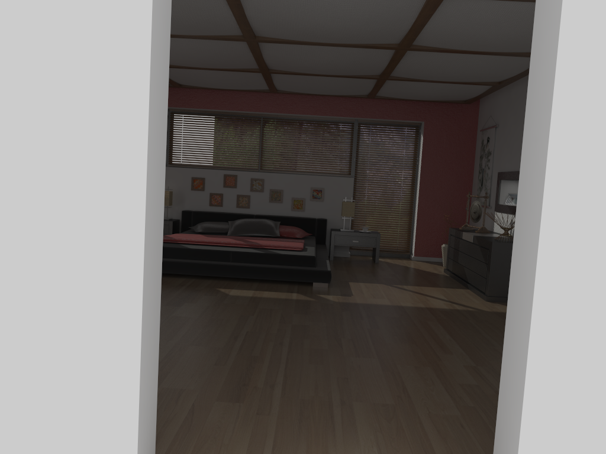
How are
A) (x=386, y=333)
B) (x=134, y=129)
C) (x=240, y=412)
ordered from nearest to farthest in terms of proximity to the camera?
(x=134, y=129)
(x=240, y=412)
(x=386, y=333)

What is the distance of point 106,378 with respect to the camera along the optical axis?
1.65 m

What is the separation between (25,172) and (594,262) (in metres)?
1.75

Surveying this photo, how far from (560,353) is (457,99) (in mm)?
6271

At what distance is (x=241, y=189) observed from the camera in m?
7.90

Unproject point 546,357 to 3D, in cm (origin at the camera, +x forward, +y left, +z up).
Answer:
(162, -75, -40)

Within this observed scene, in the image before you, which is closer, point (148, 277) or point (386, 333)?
point (148, 277)

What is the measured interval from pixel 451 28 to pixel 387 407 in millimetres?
2921

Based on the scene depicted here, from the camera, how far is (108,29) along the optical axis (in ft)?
5.13

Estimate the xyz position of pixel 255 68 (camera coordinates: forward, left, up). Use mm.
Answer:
(6174, 554, 1862)

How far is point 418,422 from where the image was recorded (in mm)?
2475

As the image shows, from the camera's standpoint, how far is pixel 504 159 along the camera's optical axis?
665 centimetres

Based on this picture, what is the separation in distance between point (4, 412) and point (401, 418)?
5.50ft

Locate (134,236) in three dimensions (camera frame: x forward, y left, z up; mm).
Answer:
(1614, 518, -28)

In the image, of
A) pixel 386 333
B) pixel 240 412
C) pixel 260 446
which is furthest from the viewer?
pixel 386 333

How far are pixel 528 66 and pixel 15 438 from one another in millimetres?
5256

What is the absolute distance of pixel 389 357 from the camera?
338 centimetres

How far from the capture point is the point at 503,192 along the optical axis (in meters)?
6.73

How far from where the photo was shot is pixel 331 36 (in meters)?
4.44

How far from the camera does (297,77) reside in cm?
641

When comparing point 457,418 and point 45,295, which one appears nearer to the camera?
point 45,295

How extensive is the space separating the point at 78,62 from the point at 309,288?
4.09m
